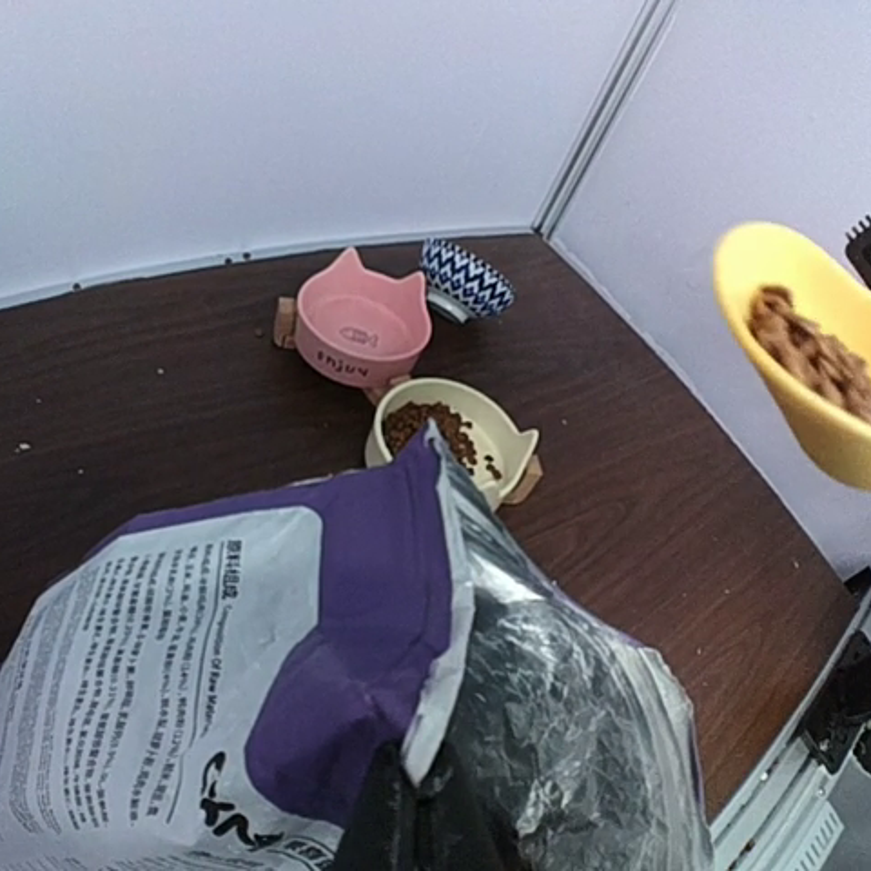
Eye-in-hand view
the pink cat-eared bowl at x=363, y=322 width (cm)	12.5
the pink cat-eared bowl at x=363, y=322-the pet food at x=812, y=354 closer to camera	pet food
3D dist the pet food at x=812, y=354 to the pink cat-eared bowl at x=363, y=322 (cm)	48.2
